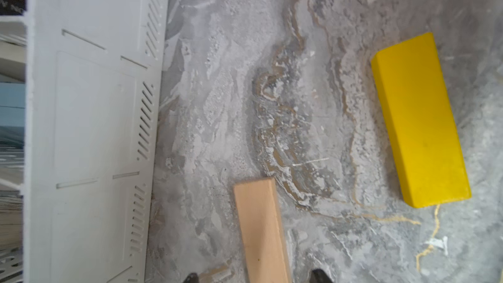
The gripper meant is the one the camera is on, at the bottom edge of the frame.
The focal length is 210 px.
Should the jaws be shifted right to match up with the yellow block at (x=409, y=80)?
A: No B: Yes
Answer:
B
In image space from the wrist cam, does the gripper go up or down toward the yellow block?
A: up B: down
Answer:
A
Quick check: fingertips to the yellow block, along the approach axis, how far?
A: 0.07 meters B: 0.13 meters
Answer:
A
